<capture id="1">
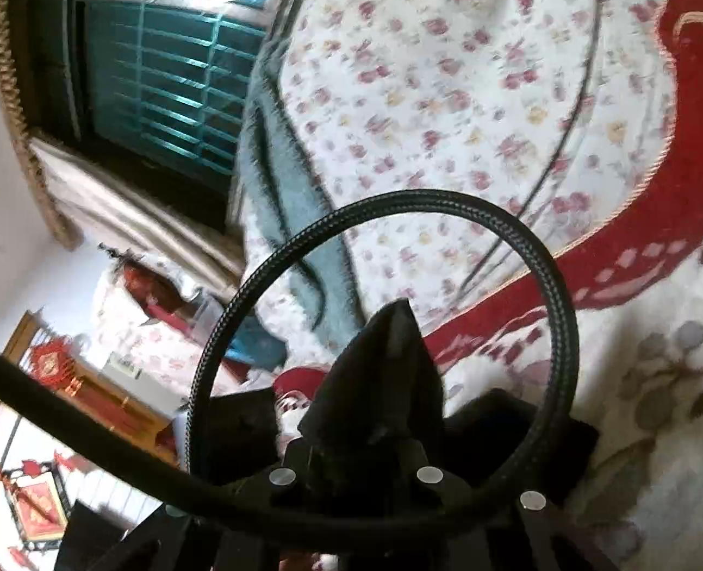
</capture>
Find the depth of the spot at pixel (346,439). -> 0.099 m
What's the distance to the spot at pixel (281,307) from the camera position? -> 1.052 m
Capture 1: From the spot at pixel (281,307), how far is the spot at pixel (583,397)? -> 0.951 m
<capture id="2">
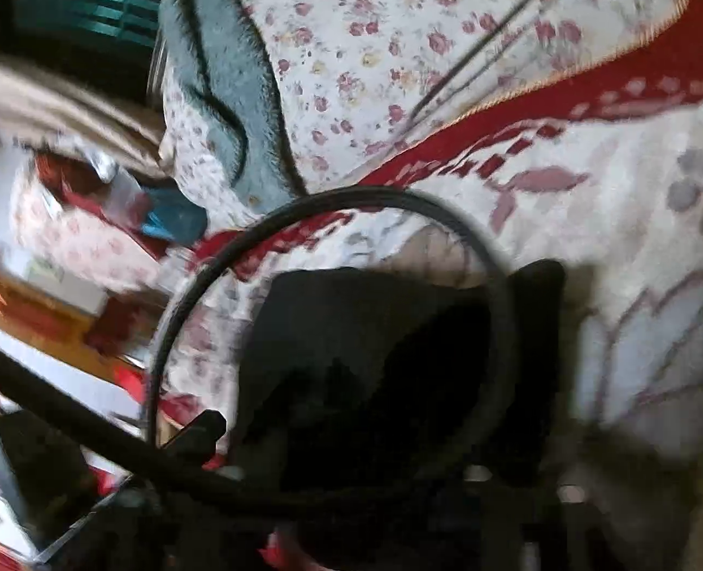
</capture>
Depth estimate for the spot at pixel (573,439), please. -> 0.095 m
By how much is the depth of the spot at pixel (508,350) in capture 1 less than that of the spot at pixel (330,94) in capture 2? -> 0.119 m
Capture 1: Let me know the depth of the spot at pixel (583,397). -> 0.184 m
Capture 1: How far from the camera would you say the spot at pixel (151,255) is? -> 1.404 m
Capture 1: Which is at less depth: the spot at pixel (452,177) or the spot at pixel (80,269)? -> The spot at pixel (452,177)
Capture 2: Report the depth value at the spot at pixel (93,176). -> 1.058 m
